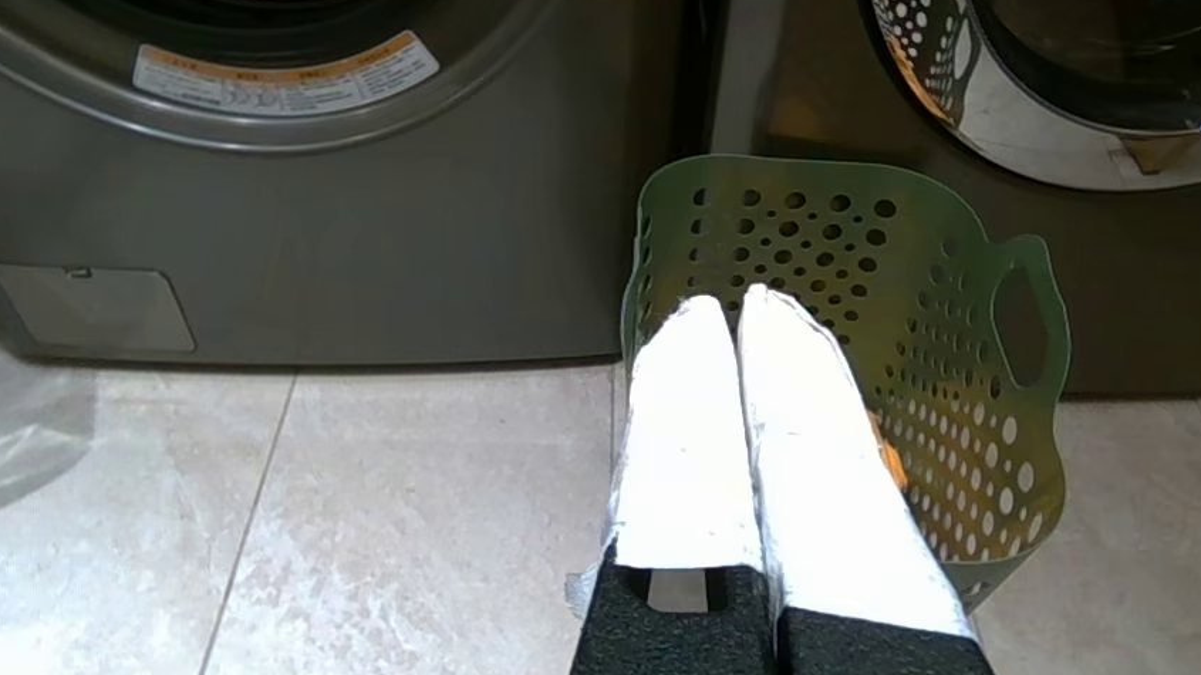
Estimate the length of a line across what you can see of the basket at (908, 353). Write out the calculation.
Physical size ≈ 38.3 cm
Edge pixels: (657, 173), (1059, 461)
Size in the image = √((1059 − 657)² + (461 − 173)²) = 495 px
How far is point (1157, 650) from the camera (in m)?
0.855
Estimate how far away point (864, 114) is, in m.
0.771
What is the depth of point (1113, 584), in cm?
89.8
